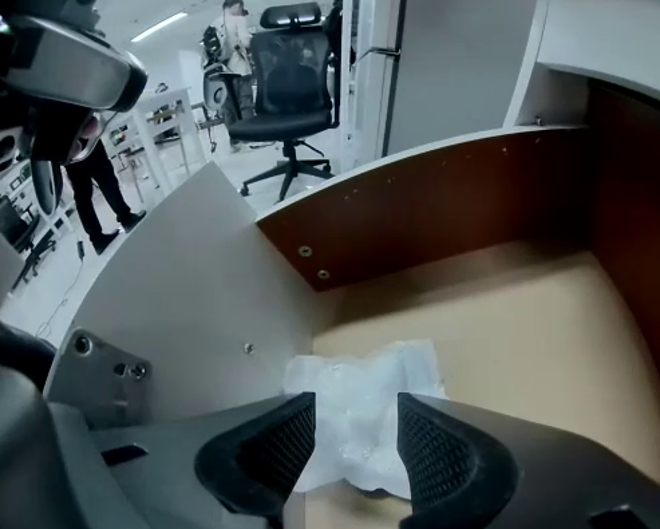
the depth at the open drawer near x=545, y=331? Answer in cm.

It's about 9.0 centimeters away.

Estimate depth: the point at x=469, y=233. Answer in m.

The depth is 0.150 meters.

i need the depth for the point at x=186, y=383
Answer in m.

I'd say 0.081 meters.

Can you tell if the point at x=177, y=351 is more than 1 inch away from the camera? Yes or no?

Yes

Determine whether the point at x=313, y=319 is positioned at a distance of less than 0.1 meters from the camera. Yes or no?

No

